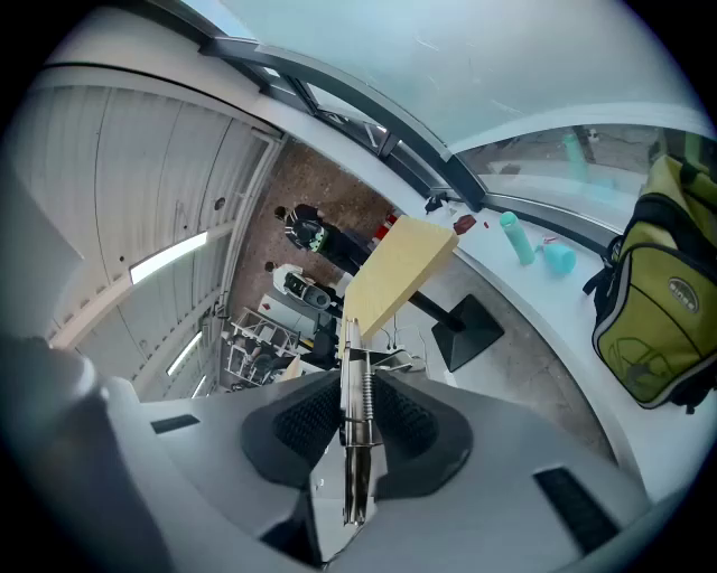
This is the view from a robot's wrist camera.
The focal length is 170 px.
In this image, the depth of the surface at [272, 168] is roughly 251cm.
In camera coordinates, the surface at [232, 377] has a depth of 496cm.
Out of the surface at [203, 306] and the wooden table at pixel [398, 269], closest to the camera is the wooden table at pixel [398, 269].
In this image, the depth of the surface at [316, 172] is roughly 259cm.
